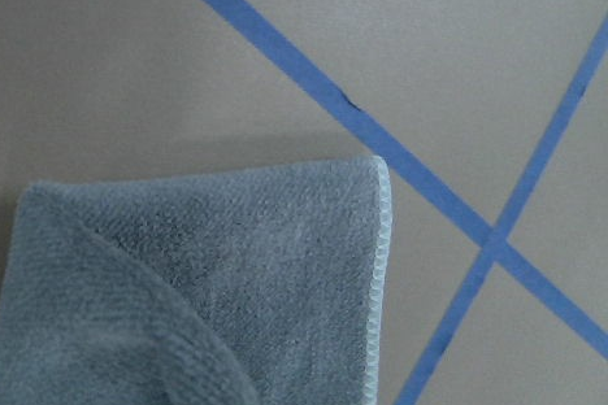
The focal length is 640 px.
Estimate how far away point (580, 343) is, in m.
0.314
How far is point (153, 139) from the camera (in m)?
0.222
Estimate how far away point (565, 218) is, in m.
0.306
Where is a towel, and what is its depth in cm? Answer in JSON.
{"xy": [205, 303], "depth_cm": 20.9}
